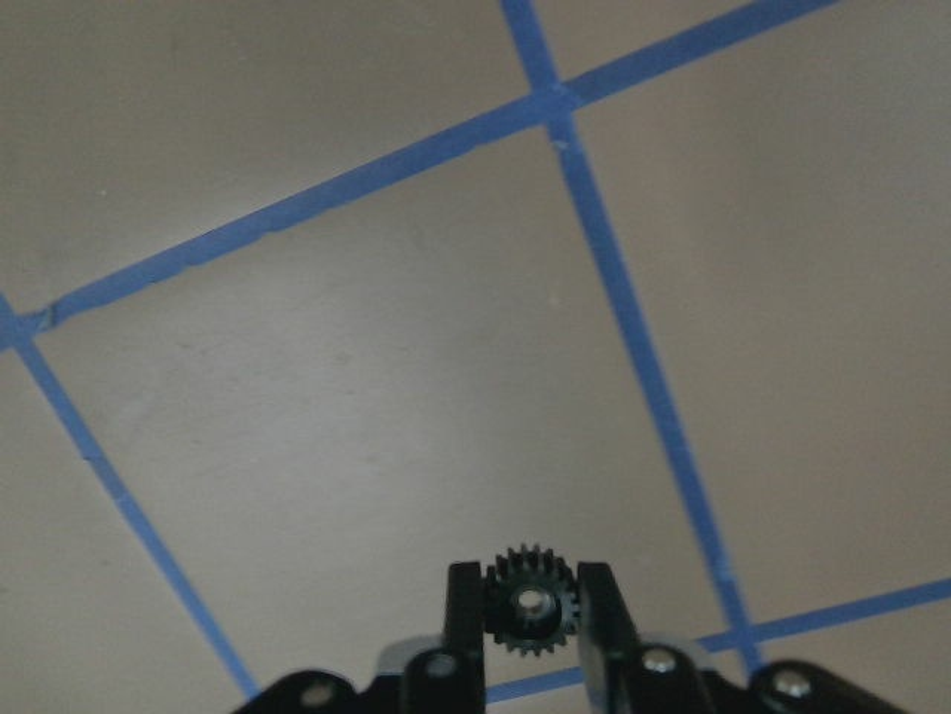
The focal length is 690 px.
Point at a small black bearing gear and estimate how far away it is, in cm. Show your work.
Location: (529, 583)
Edges: (531, 549), (531, 650)
Span in the image = 650 - 549 = 101 px
True span ~ 2.2 cm
Distance = focal length * true span / span in the image = 690 * 2.2 / 101 = 15.0 cm
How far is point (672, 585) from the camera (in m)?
0.30
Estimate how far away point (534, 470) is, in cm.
28.4
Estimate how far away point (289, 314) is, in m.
0.27
